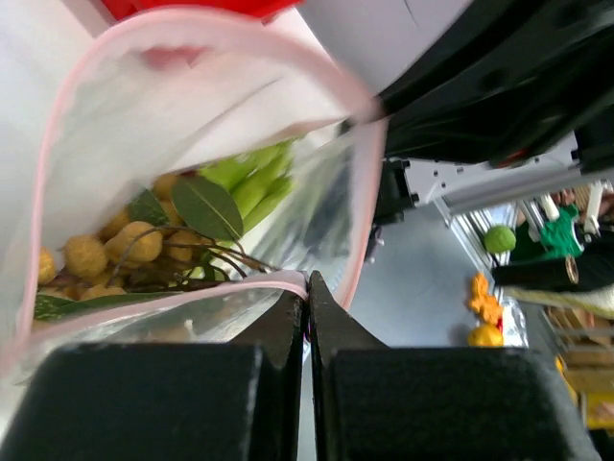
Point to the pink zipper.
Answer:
[56, 125]

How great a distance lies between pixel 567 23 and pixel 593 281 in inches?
66.33

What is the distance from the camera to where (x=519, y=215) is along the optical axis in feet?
4.237

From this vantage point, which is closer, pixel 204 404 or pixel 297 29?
pixel 204 404

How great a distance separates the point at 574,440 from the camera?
3.0cm

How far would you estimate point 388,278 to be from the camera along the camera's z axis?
0.670 metres

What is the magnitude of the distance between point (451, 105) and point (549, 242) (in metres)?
1.317

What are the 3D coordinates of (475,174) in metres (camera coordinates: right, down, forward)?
(0.202, -0.072, 0.456)

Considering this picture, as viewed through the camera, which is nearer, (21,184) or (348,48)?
(21,184)

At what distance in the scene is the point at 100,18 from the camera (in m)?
0.423

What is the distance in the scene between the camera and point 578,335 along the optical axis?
367.9cm

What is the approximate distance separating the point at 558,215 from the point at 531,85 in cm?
131.4

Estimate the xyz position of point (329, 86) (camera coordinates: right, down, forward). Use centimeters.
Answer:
(1.0, -7.6, 19.4)

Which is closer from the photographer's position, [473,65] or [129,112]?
[473,65]

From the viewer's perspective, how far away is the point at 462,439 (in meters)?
0.030

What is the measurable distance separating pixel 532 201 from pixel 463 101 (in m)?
1.250

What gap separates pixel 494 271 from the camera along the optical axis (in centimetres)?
96.9

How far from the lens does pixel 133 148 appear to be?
0.242m
